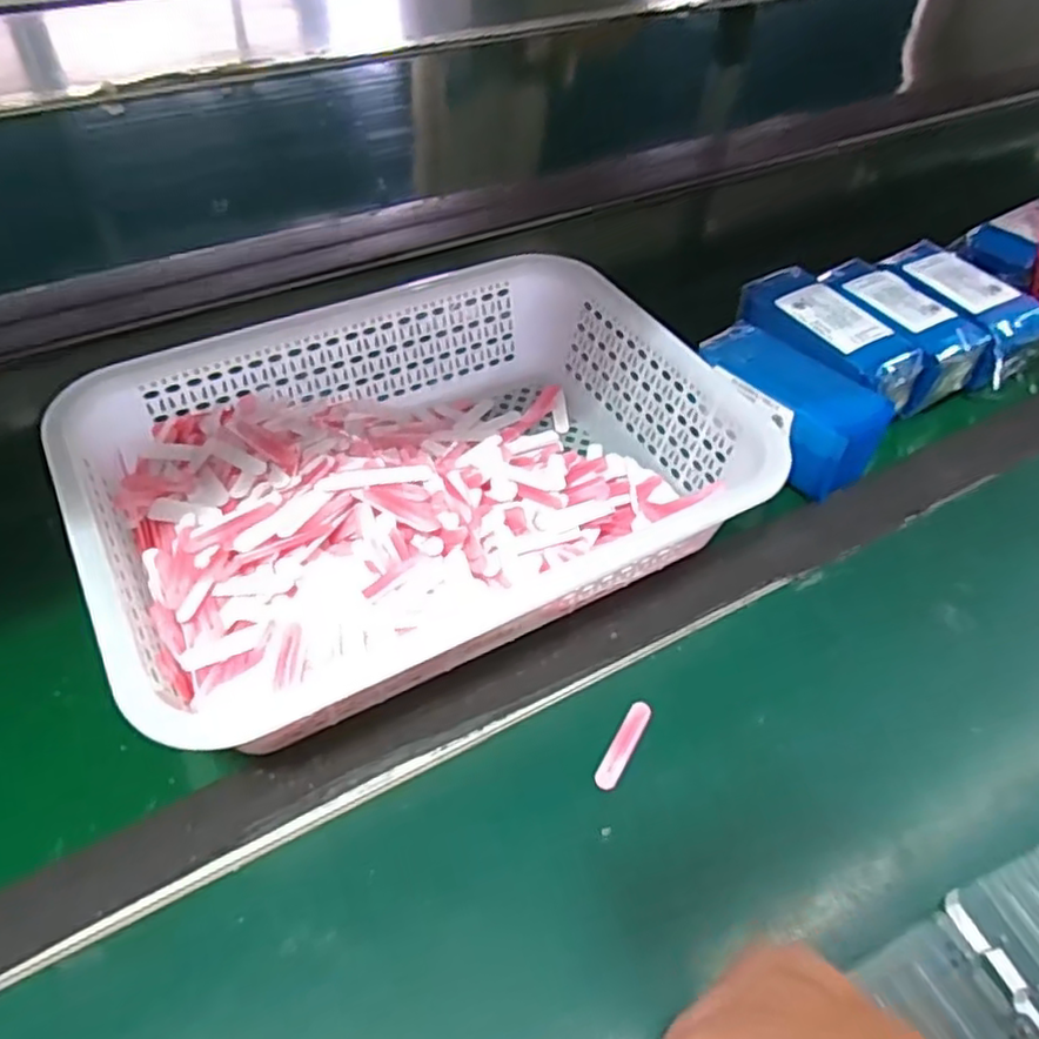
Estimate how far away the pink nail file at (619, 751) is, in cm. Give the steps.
Edges: (645, 702), (600, 790)
Real span ≈ 5.0 cm
Apparent span = √((645 - 600)² + (790 - 702)²) = 99 px
Focal length ≈ 790 px
Distance = focal length × real span / apparent span = 790 × 5.0 / 99 = 39.9 cm
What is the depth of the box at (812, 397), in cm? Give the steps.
Edges: (741, 323), (850, 484)
Real span ≈ 13.3 cm
Apparent span = √((850 - 741)² + (484 - 323)²) = 194 px
Distance = focal length × real span / apparent span = 790 × 13.3 / 194 = 54.2 cm
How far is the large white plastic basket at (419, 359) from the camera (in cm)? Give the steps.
Edges: (87, 608), (770, 414)
Real span ≈ 42.3 cm
Apparent span = √((770 - 87)² + (608 - 414)²) = 710 px
Distance = focal length × real span / apparent span = 790 × 42.3 / 710 = 47.1 cm
